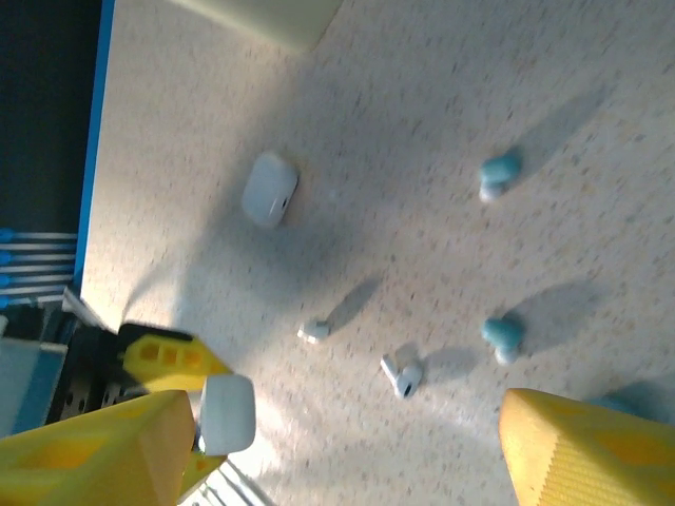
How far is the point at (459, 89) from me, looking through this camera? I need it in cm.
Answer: 25.5 cm
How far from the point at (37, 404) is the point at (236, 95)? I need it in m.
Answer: 0.321 m
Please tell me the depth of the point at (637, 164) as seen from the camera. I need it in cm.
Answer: 19.9 cm
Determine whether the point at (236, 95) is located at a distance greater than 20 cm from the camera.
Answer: yep
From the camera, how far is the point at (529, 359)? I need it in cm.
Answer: 23.2 cm
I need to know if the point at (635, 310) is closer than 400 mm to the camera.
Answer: yep
